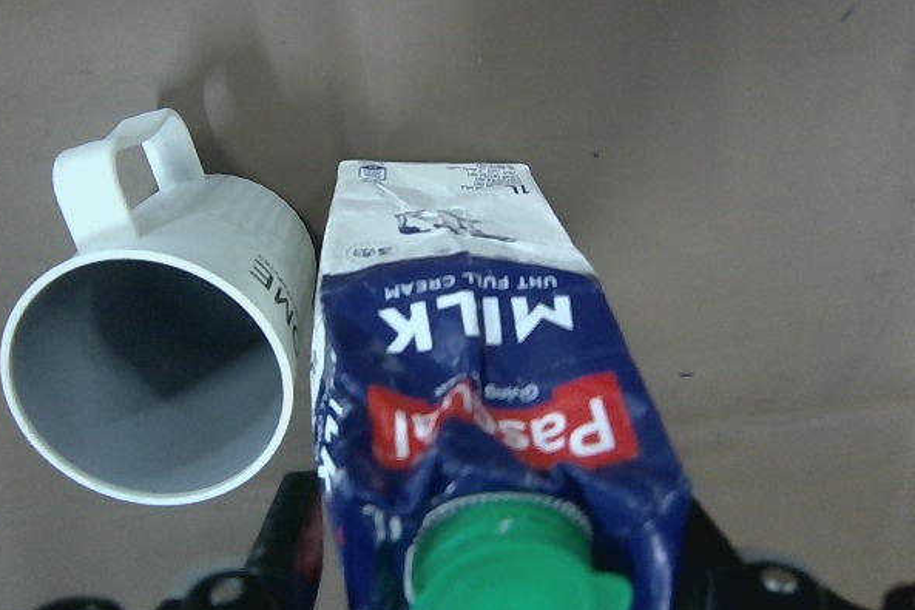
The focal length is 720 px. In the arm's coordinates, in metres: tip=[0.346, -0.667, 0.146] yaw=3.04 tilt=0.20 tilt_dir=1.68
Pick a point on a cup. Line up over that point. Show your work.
Cup: pixel (159, 368)
Going straight down, the gripper lands at: (440, 288)
Error right in the picture: about -0.104 m
Error up in the picture: about -0.013 m
Picture right, in the arm's axes = (cos(yaw), sin(yaw)) = (cos(3.04), sin(3.04)) = (-0.995, 0.101)
Picture up, in the arm's axes = (-sin(yaw), cos(yaw)) = (-0.101, -0.995)
Move = error right * picture right + error up * picture up = -0.104 * (-0.995, 0.101) + (-0.013) * (-0.101, -0.995) = (0.105, 0.002) m
New position = tip + move = (0.346, -0.667) + (0.105, 0.002) = (0.451, -0.665) m
Length of the move = sqrt(0.105^2 + 0.002^2) = 0.105 m
Lined up to begin with (within 0.02 m)? 0.105 >= 0.02, so no
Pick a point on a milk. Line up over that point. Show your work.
Milk: pixel (499, 385)
Going straight down, the gripper lands at: (440, 288)
Error right in the picture: about 0.002 m
Error up in the picture: about 0.036 m (measured in the arm's xy plane; from this camera angle, the point appears below the landing spot)
Picture right, in the arm's axes = (cos(yaw), sin(yaw)) = (cos(3.04), sin(3.04)) = (-0.995, 0.101)
Picture up, in the arm's axes = (-sin(yaw), cos(yaw)) = (-0.101, -0.995)
Move = error right * picture right + error up * picture up = 0.002 * (-0.995, 0.101) + 0.036 * (-0.101, -0.995) = (-0.006, -0.036) m
New position = tip + move = (0.346, -0.667) + (-0.006, -0.036) = (0.340, -0.703) m
Length of the move = sqrt((-0.006)^2 + (-0.036)^2) = 0.036 m
Lined up to begin with (within 0.02 m)? 0.036 >= 0.02, so no
